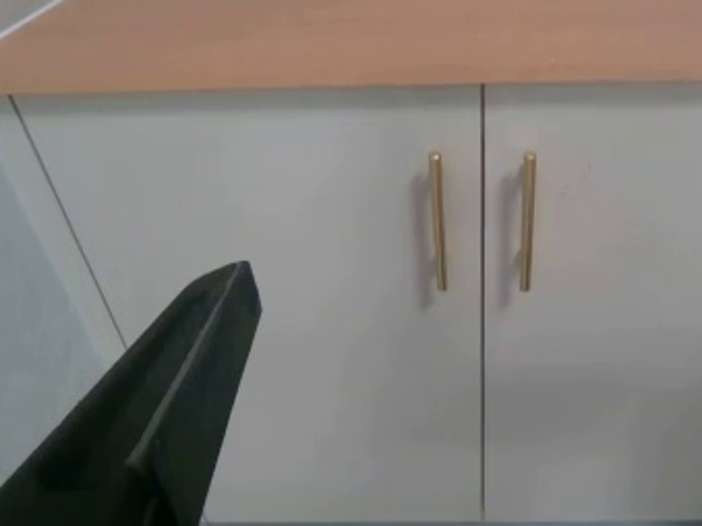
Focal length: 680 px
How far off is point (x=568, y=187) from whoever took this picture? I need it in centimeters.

60.0 centimeters

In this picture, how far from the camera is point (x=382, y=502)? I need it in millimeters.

946 millimeters

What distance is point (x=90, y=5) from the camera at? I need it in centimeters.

76.7 centimeters

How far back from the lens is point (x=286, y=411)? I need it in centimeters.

83.8 centimeters

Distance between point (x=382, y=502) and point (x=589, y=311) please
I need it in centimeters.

44.0 centimeters

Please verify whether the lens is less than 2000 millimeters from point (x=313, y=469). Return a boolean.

true

